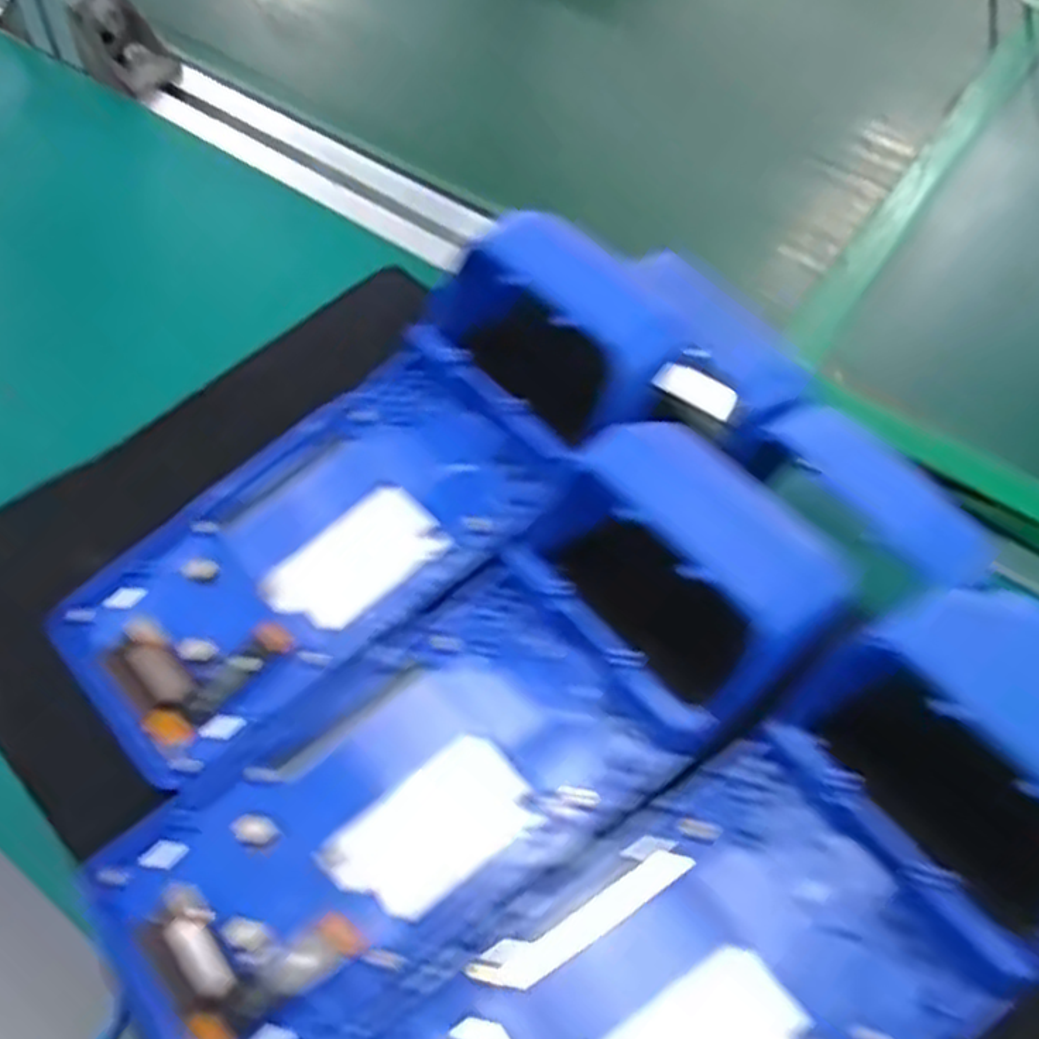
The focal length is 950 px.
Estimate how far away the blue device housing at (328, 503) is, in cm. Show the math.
Opposite edges: (108, 730), (631, 272)
True size ≈ 23.3 cm
Size in pixels = √((631 - 108)² + (730 - 272)²) = 695 px
Distance from the camera = focal length · true size / size in pixels = 950 · 23.3 / 695 = 31.8 cm
